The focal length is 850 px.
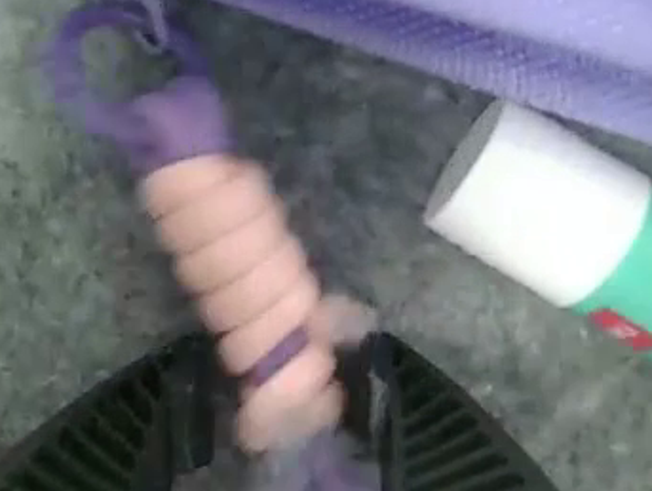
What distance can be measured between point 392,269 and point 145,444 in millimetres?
43

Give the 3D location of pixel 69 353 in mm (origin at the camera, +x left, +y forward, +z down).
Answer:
(38, 125, 16)

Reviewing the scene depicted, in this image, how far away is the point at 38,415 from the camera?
126mm

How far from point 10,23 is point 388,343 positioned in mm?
71

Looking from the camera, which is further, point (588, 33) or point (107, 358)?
point (107, 358)

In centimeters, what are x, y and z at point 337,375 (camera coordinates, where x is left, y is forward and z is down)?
(-0.2, 12.3, 1.9)

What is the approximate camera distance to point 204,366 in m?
0.12

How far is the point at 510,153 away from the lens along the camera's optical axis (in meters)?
0.11

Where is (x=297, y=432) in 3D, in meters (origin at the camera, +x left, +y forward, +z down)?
(0.004, 0.117, 0.025)

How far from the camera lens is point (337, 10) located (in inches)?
4.42

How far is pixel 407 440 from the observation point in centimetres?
10.6

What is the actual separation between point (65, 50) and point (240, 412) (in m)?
0.06

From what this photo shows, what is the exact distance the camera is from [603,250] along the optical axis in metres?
0.11

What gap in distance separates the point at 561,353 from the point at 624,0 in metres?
0.05

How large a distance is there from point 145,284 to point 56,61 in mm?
35

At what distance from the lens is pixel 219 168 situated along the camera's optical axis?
4.50 inches

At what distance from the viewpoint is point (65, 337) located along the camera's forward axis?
0.409ft

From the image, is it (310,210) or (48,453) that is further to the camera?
(310,210)

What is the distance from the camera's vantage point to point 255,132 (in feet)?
0.41

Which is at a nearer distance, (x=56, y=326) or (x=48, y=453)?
(x=48, y=453)

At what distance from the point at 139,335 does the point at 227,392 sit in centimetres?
1.5
